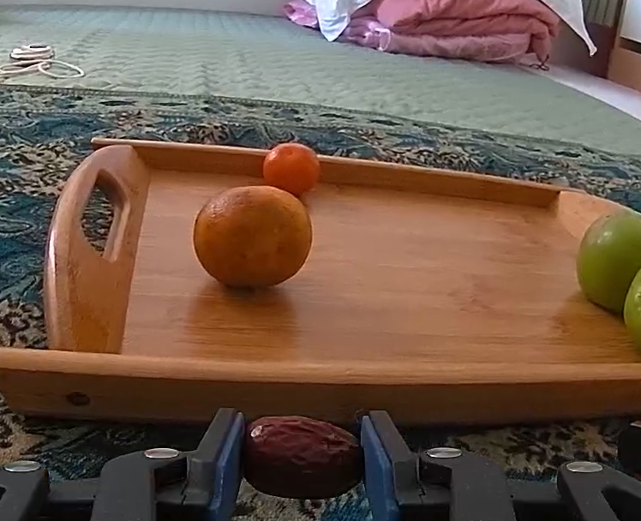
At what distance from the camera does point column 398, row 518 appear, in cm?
9.6 centimeters
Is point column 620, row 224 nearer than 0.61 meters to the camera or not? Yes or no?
yes
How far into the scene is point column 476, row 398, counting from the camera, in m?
0.227 meters
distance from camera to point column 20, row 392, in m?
0.193 meters
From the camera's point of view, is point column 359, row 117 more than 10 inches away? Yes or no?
yes
